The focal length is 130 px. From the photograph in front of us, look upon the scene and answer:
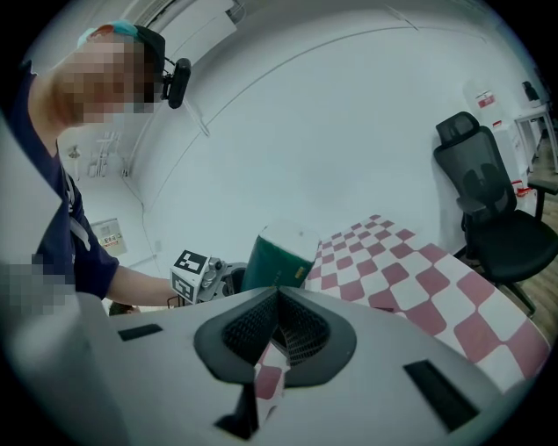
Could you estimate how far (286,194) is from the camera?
36.23 inches

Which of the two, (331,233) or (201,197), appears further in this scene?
(201,197)

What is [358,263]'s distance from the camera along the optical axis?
17.82 inches

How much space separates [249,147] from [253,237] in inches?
28.31

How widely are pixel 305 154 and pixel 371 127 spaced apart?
19.24 inches

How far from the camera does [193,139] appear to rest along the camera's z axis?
1.07m

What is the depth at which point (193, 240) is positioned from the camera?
132.5cm

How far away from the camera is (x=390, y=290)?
0.870ft

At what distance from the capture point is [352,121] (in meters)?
0.68

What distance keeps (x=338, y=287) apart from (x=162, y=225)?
7.074 feet

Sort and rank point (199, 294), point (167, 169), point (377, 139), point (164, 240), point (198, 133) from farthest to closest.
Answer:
point (164, 240) → point (167, 169) → point (198, 133) → point (377, 139) → point (199, 294)

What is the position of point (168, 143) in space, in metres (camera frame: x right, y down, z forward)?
(-1.359, -0.972, 1.198)

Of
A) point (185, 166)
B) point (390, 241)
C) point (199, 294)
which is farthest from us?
point (185, 166)

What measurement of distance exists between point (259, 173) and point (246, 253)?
0.68m

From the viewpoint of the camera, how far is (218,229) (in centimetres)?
117.7

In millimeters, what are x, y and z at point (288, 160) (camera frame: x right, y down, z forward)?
(66, -434, 863)

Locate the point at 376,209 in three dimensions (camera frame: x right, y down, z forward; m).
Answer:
(0.643, -0.089, 0.759)

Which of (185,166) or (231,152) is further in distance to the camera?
(185,166)

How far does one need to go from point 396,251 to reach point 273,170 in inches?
33.36

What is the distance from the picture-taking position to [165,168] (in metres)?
1.28

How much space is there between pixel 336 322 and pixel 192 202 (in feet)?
4.91

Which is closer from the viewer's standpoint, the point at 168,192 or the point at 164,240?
the point at 168,192

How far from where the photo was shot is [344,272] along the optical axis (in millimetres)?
456
